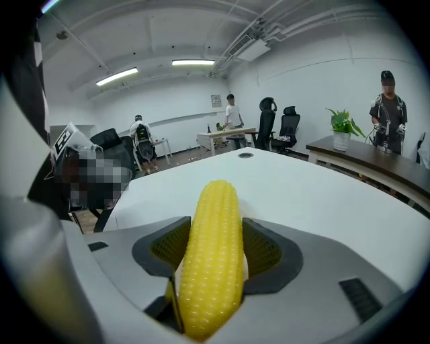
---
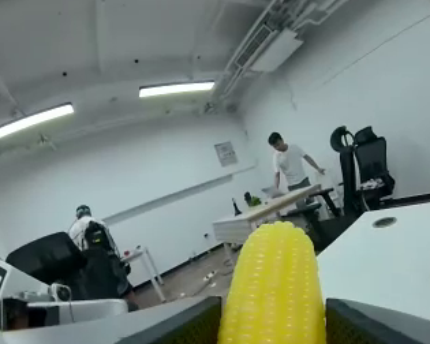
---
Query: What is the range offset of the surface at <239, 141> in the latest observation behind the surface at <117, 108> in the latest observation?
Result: Approx. 116 centimetres.
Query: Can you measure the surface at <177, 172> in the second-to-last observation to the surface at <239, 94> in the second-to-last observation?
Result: Approx. 444 centimetres.
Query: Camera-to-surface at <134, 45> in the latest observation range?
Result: Approx. 294 centimetres.
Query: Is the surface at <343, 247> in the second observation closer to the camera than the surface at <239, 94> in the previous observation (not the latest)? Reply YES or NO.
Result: YES.
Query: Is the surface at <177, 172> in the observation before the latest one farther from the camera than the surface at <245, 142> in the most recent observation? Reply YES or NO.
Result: NO.
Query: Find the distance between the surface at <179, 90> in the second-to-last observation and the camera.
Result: Approx. 334 centimetres.
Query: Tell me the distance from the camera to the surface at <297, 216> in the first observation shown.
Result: Approx. 13 centimetres.
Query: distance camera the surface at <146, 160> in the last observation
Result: Approx. 438 centimetres.
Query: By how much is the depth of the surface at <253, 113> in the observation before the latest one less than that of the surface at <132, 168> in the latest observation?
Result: 105 centimetres.
